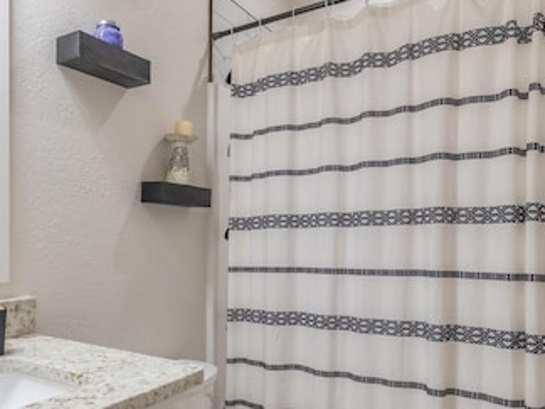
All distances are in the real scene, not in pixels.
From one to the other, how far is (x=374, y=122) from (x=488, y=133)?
13.4 inches

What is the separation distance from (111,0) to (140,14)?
143 mm

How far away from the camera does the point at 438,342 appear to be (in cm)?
154

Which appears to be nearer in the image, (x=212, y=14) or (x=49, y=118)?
(x=49, y=118)

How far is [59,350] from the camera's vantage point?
3.37 ft

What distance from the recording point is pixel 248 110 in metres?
1.95

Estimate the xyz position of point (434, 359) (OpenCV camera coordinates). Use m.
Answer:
(0.48, 0.48, 1.54)

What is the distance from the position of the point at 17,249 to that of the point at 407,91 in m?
1.31

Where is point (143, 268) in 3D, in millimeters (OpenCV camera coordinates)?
(-465, 230, 1640)

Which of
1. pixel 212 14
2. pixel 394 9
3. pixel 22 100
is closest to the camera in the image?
pixel 22 100

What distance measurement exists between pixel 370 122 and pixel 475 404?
37.2 inches

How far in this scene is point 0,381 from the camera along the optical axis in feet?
3.04

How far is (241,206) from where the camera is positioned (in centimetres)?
192

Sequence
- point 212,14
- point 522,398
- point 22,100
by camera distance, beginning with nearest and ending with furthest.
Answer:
point 22,100 → point 522,398 → point 212,14

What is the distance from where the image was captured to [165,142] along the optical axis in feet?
5.80

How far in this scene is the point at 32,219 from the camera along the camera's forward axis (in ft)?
4.02

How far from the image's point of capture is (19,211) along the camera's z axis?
3.91 feet

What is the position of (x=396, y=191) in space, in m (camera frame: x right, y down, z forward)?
(0.39, -0.04, 1.66)

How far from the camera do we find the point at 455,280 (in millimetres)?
1586

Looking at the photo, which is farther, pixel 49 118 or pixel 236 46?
pixel 236 46

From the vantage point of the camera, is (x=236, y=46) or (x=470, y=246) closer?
(x=470, y=246)

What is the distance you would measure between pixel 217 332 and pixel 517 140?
129 centimetres

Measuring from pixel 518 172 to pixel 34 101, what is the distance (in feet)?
4.59
